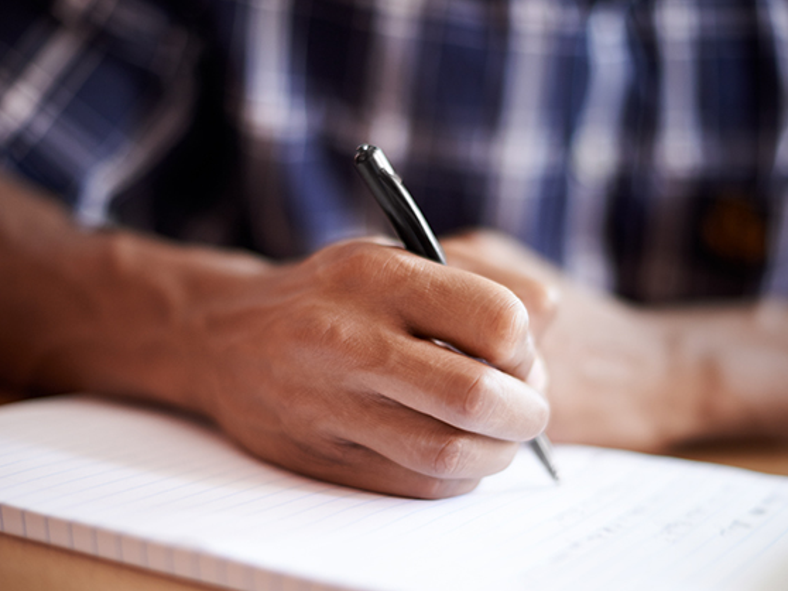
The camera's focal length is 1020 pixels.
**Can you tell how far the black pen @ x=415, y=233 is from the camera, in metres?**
It's roughly 0.323 m from the lens.

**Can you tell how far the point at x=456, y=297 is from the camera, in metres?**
It's roughly 0.303 m from the lens.

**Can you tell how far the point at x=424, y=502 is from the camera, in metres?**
It's roughly 0.314 m from the lens.

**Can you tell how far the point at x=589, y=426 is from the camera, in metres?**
It's roughly 0.423 m from the lens.

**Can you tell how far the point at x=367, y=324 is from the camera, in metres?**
It's roughly 0.309 m from the lens.

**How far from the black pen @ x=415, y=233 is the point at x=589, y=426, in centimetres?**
About 13.9 cm apart.

